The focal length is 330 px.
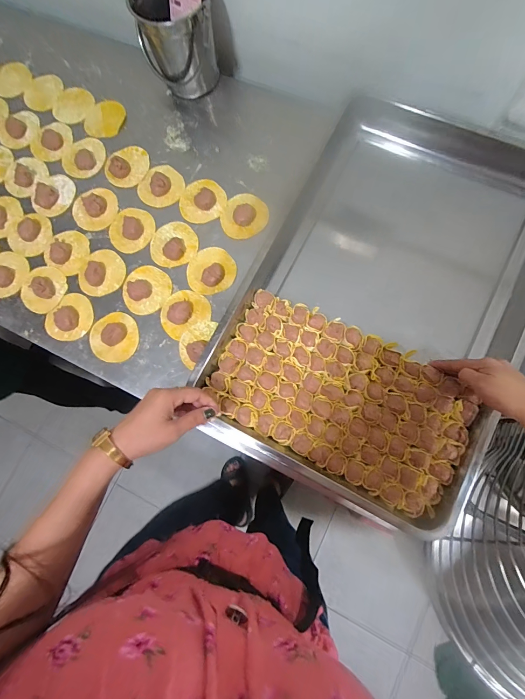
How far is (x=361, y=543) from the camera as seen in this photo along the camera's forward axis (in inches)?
44.11

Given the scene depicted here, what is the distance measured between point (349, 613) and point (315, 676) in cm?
112.1

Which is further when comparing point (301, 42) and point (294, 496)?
point (294, 496)

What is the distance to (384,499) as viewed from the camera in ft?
1.412

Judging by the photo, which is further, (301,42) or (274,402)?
(301,42)

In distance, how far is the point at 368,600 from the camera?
1.080m

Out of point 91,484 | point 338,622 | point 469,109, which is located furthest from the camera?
point 338,622

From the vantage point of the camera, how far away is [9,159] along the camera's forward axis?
0.603 m

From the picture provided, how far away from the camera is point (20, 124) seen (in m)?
0.616

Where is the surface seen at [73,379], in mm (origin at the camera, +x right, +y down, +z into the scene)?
(-686, 110, 1177)

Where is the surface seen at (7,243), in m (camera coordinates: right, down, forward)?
(-0.449, -0.186, 0.572)

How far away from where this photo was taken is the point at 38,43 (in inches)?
25.37

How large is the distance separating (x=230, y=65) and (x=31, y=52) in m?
0.403

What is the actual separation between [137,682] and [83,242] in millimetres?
594

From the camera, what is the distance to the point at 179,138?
0.593 meters

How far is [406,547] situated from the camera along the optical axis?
1.101 metres

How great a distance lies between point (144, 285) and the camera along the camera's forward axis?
0.537 m

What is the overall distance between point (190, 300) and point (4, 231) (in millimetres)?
371

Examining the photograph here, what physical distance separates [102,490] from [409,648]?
1.305 meters

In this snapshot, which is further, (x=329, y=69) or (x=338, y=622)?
(x=338, y=622)

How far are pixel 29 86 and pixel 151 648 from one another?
2.977 ft

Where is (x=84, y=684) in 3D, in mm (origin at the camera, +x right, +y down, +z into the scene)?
(-87, 163, 158)

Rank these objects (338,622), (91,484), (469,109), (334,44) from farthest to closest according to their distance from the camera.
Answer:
(338,622)
(334,44)
(469,109)
(91,484)
